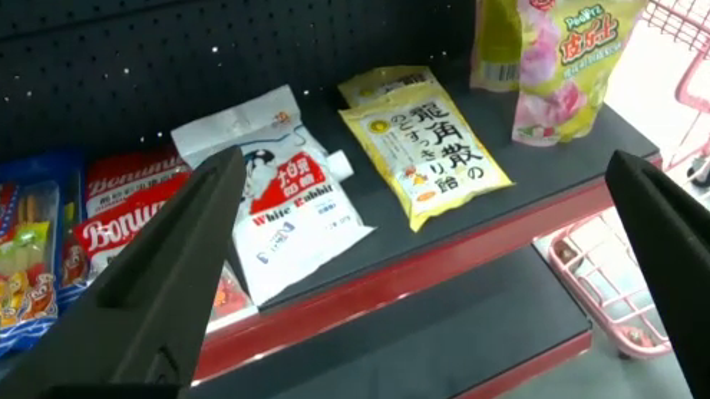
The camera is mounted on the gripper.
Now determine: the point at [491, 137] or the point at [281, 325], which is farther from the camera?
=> From the camera's viewpoint, the farther of the point at [491, 137] and the point at [281, 325] is the point at [491, 137].
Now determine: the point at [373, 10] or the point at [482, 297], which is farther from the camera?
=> From the camera's viewpoint, the farther of the point at [373, 10] and the point at [482, 297] is the point at [482, 297].
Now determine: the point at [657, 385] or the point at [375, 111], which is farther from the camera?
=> From the camera's viewpoint, the farther of the point at [657, 385] and the point at [375, 111] is the point at [657, 385].
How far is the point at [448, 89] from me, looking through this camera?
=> The camera sees the point at [448, 89] at a depth of 64.7 cm.
